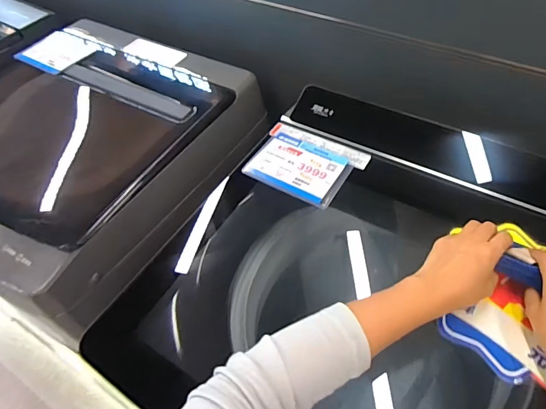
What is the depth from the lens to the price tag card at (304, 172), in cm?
65.3
